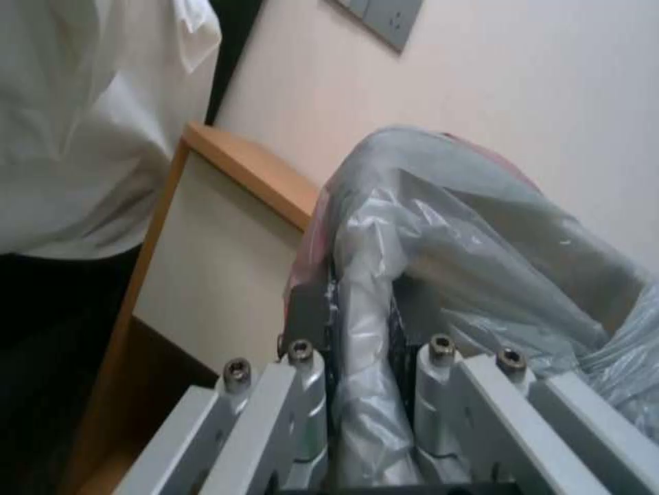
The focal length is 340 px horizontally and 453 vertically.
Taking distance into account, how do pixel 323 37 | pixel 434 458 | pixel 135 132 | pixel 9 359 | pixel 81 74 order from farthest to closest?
1. pixel 323 37
2. pixel 9 359
3. pixel 135 132
4. pixel 81 74
5. pixel 434 458

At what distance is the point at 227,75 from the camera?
618mm

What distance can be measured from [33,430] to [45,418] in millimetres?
19

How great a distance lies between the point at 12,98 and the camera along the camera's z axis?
0.163 m

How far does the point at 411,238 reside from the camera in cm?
13.5

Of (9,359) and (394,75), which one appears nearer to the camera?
(9,359)

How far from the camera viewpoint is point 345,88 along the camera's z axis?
628 millimetres

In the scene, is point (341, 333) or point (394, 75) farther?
point (394, 75)

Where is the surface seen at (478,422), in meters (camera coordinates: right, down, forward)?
(0.034, 0.029, 0.077)

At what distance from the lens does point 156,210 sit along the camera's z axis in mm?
335

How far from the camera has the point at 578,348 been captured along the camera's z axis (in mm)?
150

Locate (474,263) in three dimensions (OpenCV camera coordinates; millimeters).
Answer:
(63, 3, 144)

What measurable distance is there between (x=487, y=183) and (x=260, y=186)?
22.3cm

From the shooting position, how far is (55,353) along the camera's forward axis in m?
0.475

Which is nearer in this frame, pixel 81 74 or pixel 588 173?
pixel 81 74

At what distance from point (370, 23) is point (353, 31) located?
32 mm

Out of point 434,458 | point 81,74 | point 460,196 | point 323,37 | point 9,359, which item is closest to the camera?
point 434,458

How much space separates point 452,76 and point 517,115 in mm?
137

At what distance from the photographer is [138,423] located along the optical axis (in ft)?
1.701

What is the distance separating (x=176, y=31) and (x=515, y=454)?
16.81 inches

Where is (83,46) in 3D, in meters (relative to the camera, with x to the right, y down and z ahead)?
(-0.127, -0.080, 0.168)

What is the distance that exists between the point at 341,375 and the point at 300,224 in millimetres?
229

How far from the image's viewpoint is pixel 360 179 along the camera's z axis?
13.8cm
